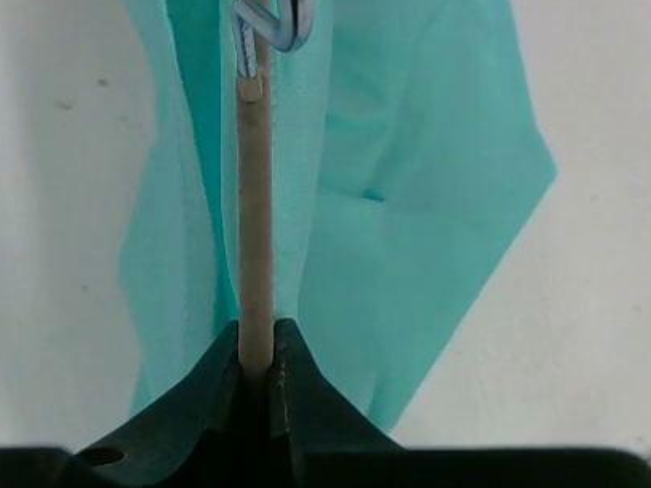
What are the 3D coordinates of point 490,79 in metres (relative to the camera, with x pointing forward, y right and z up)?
(0.457, 0.116, 0.117)

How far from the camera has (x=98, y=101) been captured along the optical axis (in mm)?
378

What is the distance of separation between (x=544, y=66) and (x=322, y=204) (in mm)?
206

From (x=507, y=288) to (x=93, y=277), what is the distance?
0.28 meters

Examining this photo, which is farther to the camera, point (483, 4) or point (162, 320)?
point (483, 4)

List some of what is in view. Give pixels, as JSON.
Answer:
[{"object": "hanger", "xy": [255, 186]}]

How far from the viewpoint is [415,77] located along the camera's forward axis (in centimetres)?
43.6

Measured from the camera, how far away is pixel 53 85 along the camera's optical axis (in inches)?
14.61

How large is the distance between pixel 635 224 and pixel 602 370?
0.11 meters

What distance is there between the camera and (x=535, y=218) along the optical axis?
1.504ft

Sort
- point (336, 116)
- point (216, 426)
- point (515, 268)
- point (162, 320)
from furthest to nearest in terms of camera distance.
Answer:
point (515, 268), point (336, 116), point (162, 320), point (216, 426)

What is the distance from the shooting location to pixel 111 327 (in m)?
0.36

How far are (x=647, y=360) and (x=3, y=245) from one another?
0.45m

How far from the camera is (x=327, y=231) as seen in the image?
405 mm

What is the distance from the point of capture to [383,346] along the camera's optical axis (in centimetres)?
41.0

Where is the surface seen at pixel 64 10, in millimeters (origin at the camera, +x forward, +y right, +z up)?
(378, -160, 143)

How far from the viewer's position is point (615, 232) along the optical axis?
477 millimetres

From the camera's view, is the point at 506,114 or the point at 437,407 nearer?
the point at 437,407
